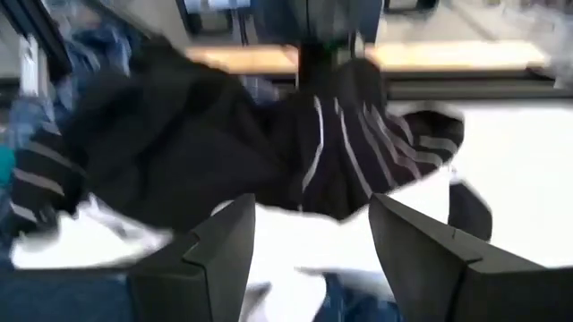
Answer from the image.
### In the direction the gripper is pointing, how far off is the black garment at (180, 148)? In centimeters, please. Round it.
The remaining forward travel before the fingers are even with the black garment at (180, 148) is 9 centimeters.

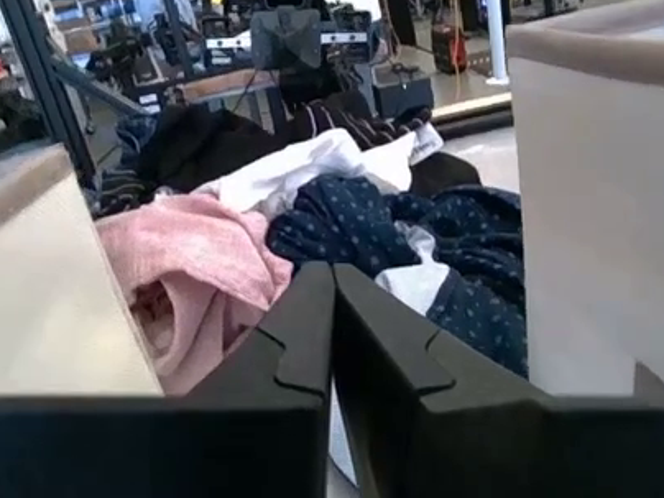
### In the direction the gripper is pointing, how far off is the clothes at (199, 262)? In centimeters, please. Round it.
The remaining forward travel before the fingers are even with the clothes at (199, 262) is 17 centimeters.

